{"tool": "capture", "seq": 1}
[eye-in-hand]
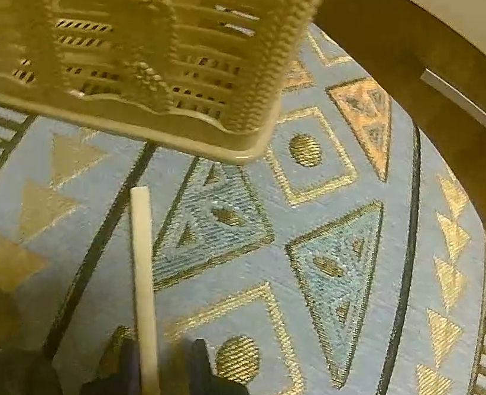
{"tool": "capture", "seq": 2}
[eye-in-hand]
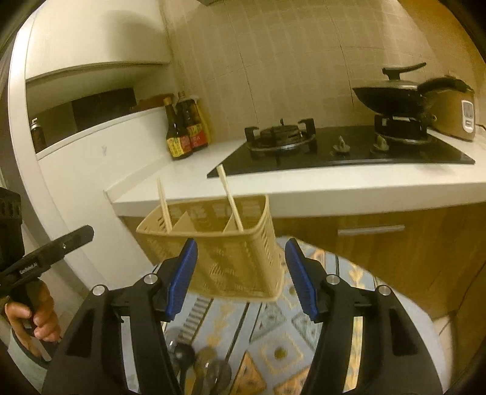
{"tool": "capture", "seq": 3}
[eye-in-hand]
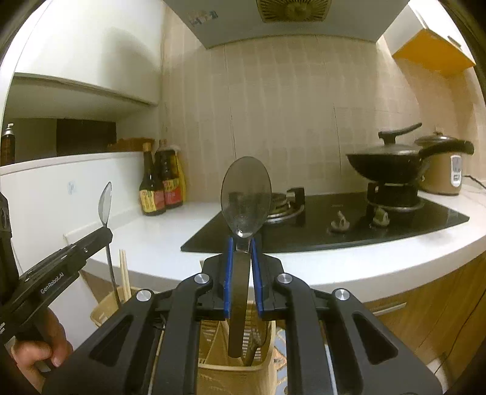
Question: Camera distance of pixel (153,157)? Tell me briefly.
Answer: The camera is 72.6cm from pixel (153,157).

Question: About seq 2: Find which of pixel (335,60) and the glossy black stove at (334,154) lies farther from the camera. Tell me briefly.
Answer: Farther: pixel (335,60)

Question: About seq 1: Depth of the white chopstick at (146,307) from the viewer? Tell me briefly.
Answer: That's 12.6cm.

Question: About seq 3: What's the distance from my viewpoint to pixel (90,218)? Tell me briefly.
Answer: About 42.7cm from the camera.

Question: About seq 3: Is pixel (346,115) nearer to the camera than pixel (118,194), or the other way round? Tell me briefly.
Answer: Looks like pixel (118,194).

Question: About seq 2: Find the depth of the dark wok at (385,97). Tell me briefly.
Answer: Maybe 33.6cm.

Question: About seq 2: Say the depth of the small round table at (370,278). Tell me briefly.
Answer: Approximately 21.4cm.

